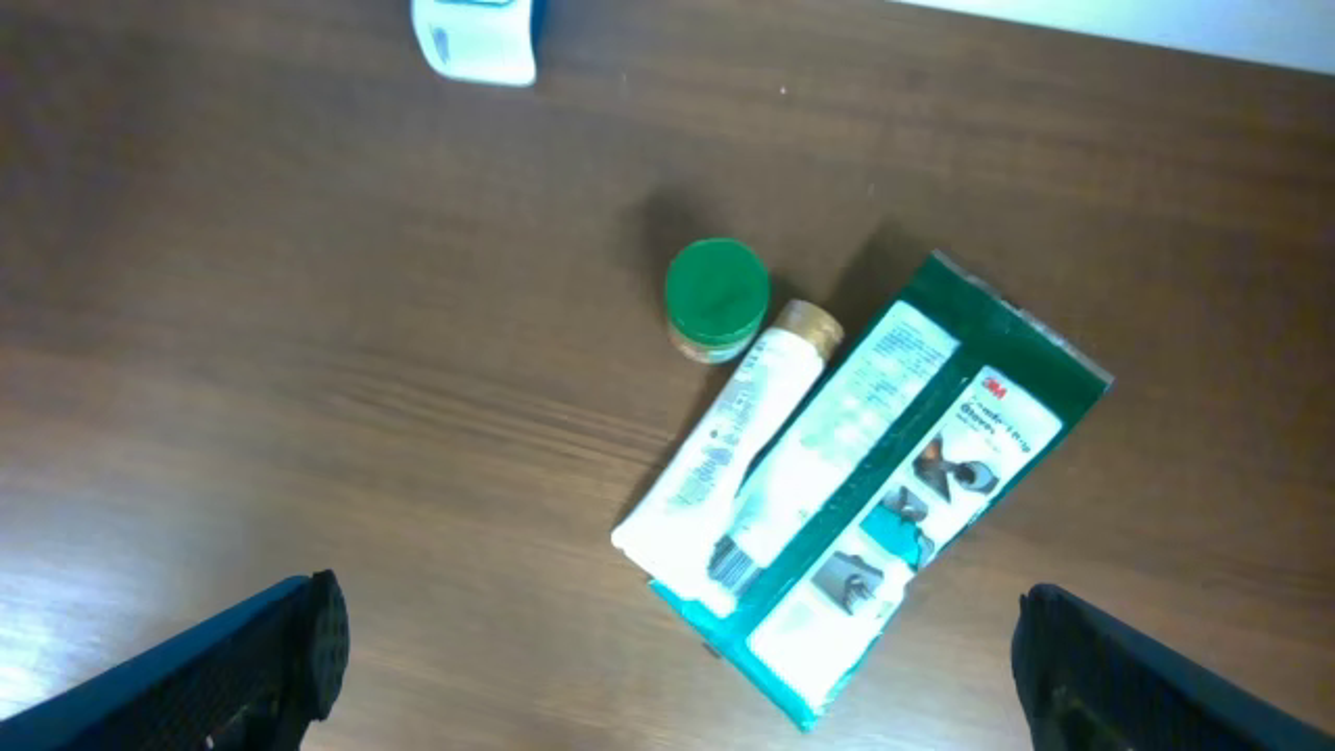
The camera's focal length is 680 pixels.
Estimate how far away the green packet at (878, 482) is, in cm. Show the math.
Real size ≈ 30.0 cm
Edge pixels: (726, 656), (1026, 314)
Size in pixels = √((1026 - 726)² + (656 - 314)²) = 455 px
Distance from the camera = focal length · real size / size in pixels = 680 · 30.0 / 455 = 44.8 cm
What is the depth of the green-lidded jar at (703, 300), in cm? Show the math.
Real size ≈ 6.4 cm
Edge pixels: (666, 300), (768, 300)
Size in pixels = 768 - 666 = 102 px
Distance from the camera = focal length · real size / size in pixels = 680 · 6.4 / 102 = 42.7 cm
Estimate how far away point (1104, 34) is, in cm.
55.5
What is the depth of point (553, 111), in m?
0.547
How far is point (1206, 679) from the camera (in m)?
0.068
